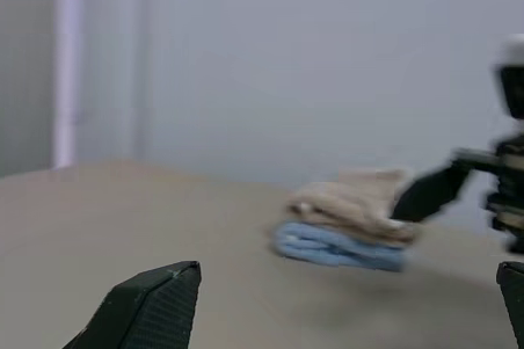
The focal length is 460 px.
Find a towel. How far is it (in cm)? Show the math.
Position in the image: (297, 240)
Opposite edges: (274, 234), (402, 266)
Apparent size = √((402 − 274)² + (266 − 234)²) = 132 px
Real size ≈ 14.2 cm
Distance from the camera = focal length × real size / apparent size = 460 × 14.2 / 132 = 49.5 cm
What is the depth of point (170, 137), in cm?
90.6
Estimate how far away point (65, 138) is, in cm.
90.2
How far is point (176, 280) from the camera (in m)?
0.087
